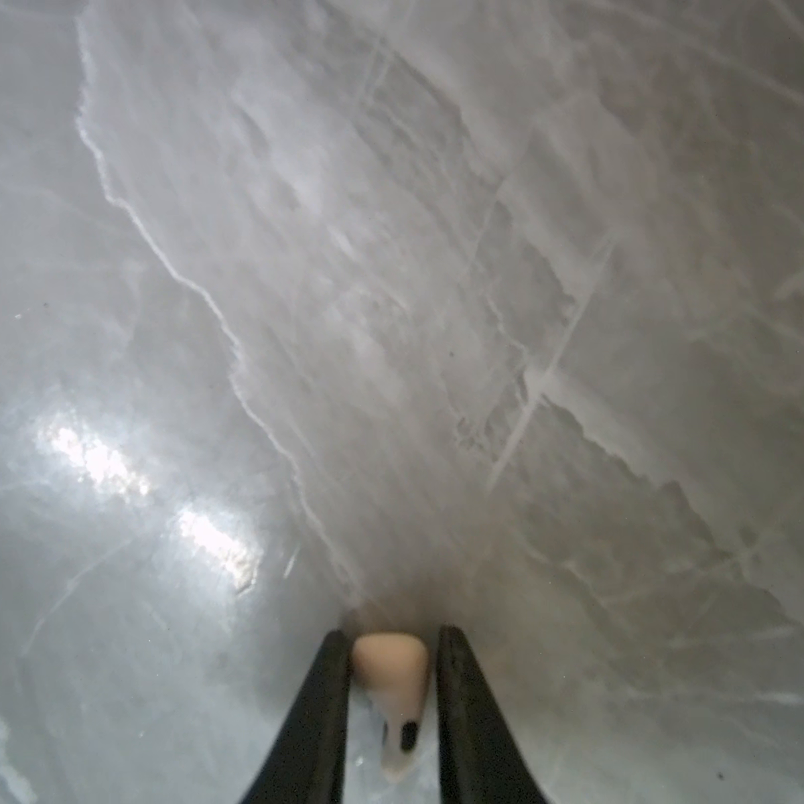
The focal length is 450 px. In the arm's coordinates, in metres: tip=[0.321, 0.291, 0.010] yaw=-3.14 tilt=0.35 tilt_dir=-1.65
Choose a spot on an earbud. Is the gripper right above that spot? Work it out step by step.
Earbud: at (390, 657)
Going straight down, the gripper lands at: (387, 658)
Offset right in the picture ≈ 0.000 m
Offset up in the picture ≈ 0.002 m
Picture right, in the arm's axes = (cos(yaw), sin(yaw)) = (cos(-3.14), sin(-3.14)) = (-1.000, -0.002)
Picture up, in the arm's axes = (-sin(yaw), cos(yaw)) = (0.002, -1.000)
Move = offset right × picture right + offset up × picture up = 0.000 × (-1.000, -0.002) + 0.002 × (0.002, -1.000) = (0.000, -0.002) m
Goal = tip + move = (0.321, 0.291) + (0.000, -0.002) = (0.321, 0.289) m
Length of the move = √(0.000² + (-0.002)²) = 0.002 m
Lined up (within 0.02 m)? 0.002 < 0.02, so yes
